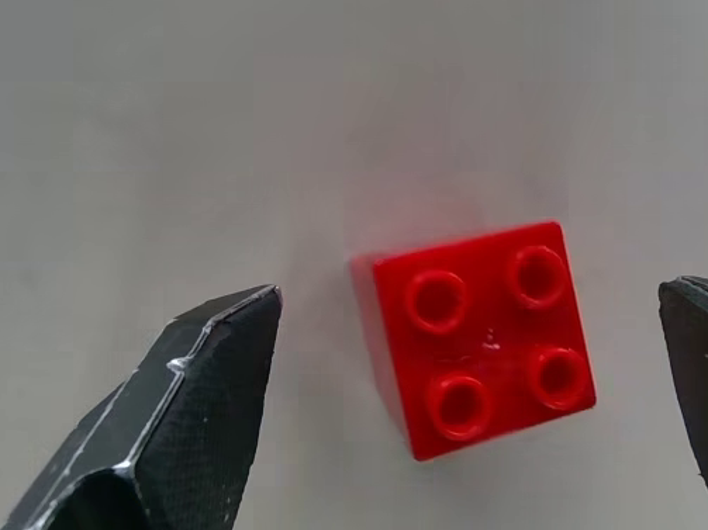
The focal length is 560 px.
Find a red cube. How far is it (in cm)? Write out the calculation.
Pixel: (472, 319)
Edges: (454, 242), (496, 434)
Size in pixels = sqrt((496 - 454)^2 + (434 - 242)^2) = 197 px
Physical size: about 3.3 cm
Distance from the camera = focal length * physical size / size in pixels = 560 * 3.3 / 197 = 9.4 cm
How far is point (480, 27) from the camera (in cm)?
12.5
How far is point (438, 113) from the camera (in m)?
0.122
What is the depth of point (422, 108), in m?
0.122
